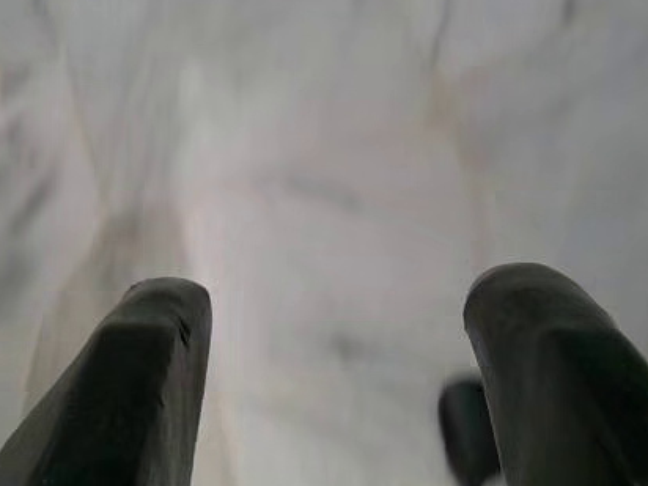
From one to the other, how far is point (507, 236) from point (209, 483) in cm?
40.2

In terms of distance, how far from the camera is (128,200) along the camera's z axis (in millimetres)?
712

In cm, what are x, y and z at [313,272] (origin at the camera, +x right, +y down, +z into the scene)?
(-1.2, 3.2, 67.4)

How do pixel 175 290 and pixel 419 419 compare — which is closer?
pixel 175 290

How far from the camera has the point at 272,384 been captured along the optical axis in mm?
666

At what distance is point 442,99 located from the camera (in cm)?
67.6

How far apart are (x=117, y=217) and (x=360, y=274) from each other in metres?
0.282

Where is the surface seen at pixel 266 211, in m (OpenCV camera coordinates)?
(-0.063, -0.033, 0.688)

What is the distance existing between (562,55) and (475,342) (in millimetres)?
648

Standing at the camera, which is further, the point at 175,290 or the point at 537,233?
the point at 537,233

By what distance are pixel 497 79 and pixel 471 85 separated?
0.091 ft

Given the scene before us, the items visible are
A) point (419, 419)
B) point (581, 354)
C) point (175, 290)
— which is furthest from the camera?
point (419, 419)

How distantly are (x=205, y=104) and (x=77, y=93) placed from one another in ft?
0.538

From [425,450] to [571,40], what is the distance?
0.449 meters

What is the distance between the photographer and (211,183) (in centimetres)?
70.0

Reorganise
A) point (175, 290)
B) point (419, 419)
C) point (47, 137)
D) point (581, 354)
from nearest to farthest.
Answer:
point (581, 354) → point (175, 290) → point (419, 419) → point (47, 137)

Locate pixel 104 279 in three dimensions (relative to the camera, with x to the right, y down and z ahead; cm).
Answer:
(-24.8, 4.1, 70.8)

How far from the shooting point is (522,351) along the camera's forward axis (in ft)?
0.275

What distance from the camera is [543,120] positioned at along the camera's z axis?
66.3 centimetres

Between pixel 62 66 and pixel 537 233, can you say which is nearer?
pixel 537 233

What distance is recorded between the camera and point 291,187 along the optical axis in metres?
0.687

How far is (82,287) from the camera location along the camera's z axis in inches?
28.09

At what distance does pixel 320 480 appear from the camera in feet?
2.127
